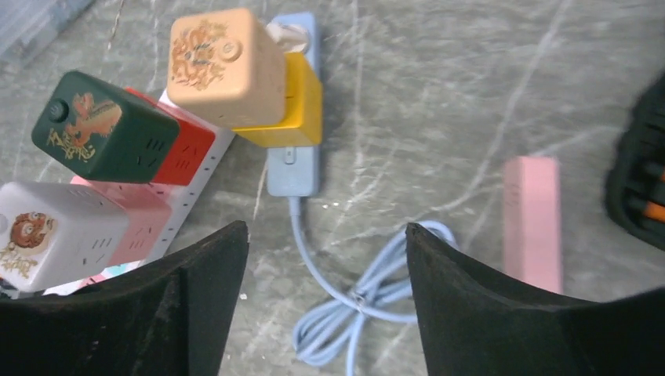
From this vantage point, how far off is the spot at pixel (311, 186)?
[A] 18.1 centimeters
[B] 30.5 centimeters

[B]

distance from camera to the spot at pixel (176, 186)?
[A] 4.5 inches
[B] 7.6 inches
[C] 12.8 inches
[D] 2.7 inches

[C]

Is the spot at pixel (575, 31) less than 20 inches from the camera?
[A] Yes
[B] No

[A]

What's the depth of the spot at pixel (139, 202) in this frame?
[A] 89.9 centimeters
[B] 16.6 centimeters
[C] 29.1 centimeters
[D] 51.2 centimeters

[C]

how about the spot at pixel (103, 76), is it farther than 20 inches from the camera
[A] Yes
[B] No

[B]

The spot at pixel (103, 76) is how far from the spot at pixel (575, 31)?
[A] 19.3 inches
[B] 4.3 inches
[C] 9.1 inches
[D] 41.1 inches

[A]

